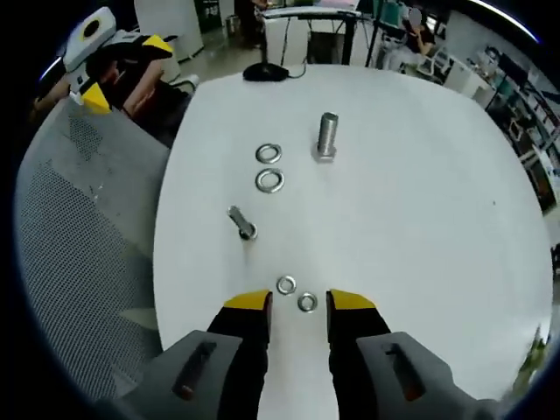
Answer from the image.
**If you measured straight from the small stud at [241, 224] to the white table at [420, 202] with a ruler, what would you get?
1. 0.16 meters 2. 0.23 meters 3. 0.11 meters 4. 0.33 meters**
2

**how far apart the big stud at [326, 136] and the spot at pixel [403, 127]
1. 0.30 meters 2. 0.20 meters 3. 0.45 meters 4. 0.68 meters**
2

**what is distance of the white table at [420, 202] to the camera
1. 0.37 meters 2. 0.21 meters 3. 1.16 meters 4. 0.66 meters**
2

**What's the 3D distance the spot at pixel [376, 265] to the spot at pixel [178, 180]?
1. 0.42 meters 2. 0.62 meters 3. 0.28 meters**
3

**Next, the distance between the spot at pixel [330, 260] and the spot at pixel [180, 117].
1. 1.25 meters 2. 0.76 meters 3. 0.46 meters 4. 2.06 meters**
2

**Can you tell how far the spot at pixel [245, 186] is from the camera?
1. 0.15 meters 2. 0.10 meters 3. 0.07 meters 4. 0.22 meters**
4

